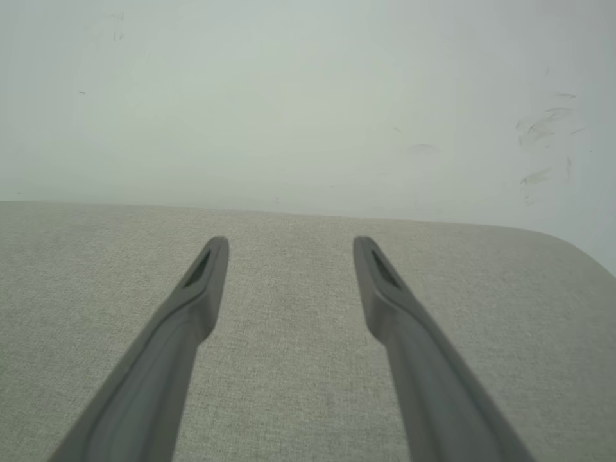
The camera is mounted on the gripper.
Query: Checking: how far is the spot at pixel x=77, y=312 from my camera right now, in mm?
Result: About 283 millimeters from the camera.
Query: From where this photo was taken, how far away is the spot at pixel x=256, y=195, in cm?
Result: The spot at pixel x=256, y=195 sits about 64.5 centimeters away.
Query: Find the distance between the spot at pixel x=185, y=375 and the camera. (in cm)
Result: About 7.0 centimeters.
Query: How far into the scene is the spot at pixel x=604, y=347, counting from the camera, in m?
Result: 0.285 meters, roughly.
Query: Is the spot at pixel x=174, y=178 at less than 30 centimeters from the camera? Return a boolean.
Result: False
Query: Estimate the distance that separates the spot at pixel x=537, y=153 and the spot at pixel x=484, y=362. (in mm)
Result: approx 466 millimeters
